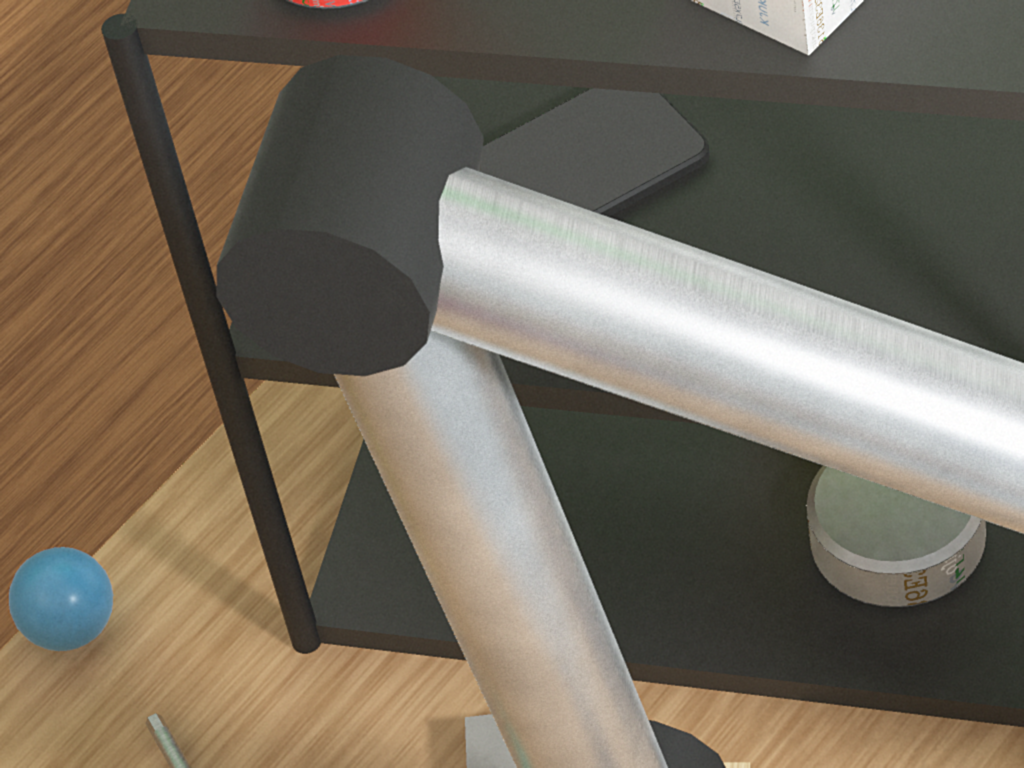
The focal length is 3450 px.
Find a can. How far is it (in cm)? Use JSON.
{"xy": [888, 541], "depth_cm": 164.2}
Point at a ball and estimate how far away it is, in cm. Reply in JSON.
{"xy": [61, 599], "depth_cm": 169.3}
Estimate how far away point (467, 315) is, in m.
1.142
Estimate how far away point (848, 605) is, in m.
1.664
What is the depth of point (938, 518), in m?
1.647
